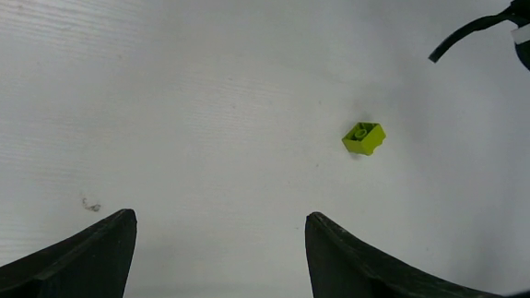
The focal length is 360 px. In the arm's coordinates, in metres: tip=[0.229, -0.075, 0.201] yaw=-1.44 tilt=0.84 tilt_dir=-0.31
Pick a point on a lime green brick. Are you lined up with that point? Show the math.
Lime green brick: at (367, 135)
Spot straight below the gripper: (134, 168)
Offset right in the image ≈ 0.237 m
Offset up in the image ≈ 0.028 m
Image right, in the arm's axes = (cos(yaw), sin(yaw)) = (cos(-1.44), sin(-1.44)) = (0.130, -0.991)
Image up, in the arm's axes = (-sin(yaw), cos(yaw)) = (0.991, 0.130)
Move = offset right * image right + offset up * image up = 0.237 * (0.130, -0.991) + 0.028 * (0.991, 0.130) = (0.059, -0.231) m
Goal = tip + move = (0.229, -0.075) + (0.059, -0.231) = (0.288, -0.306) m
Distance to move = sqrt(0.059^2 + (-0.231)^2) = 0.238 m
Lined up (within 0.02 m)? 0.238 >= 0.02, so no
